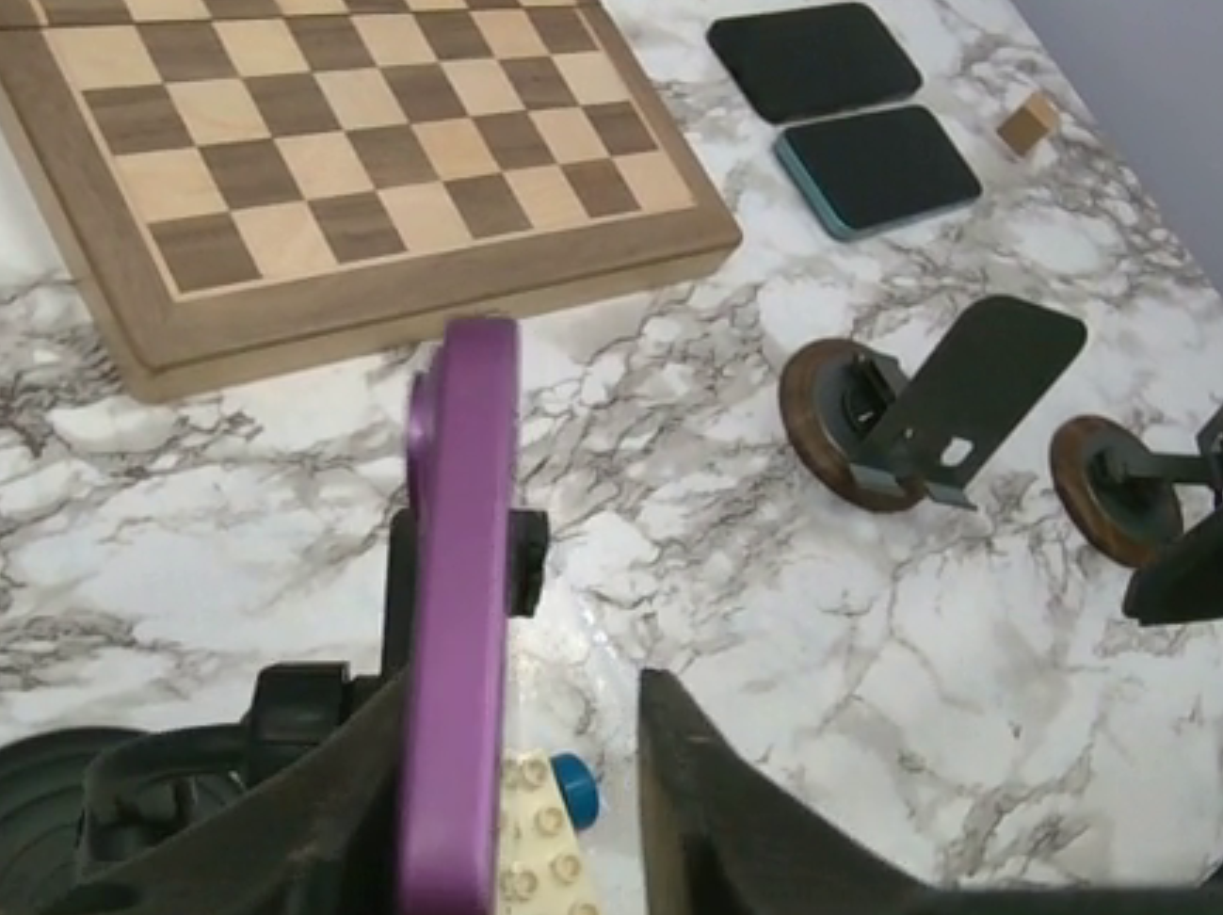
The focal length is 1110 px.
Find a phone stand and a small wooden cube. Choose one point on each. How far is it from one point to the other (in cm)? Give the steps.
Phone stand: at (891, 444), depth ≈ 48.8 cm
Small wooden cube: at (1035, 120), depth ≈ 70.2 cm
Gap across the image ≈ 27.6 cm
Depth gap = 70.2 - 48.8 = 21.4 cm
Distance = sqrt(gap across the image^2 + depth gap^2) = sqrt(27.6^2 + 21.4^2) = 34.9 cm
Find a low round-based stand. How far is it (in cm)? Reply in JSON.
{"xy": [1128, 518], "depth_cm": 59.1}
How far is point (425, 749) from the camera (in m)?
0.09
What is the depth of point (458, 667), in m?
0.09
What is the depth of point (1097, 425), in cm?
61.7
